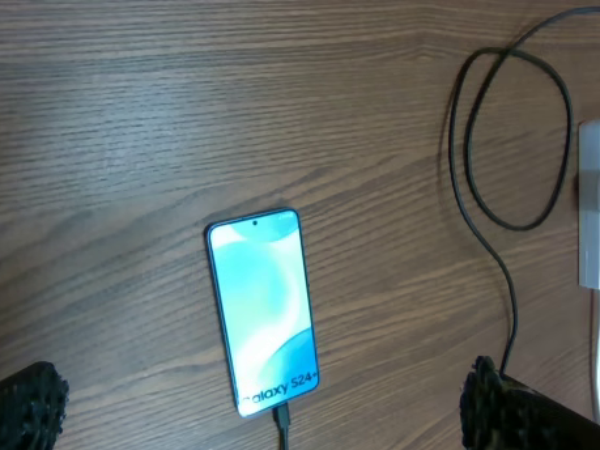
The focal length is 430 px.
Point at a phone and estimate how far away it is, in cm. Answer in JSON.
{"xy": [255, 242], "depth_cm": 31.8}
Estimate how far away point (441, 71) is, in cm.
38.7
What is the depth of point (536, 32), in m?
0.44
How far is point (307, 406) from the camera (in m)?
0.37
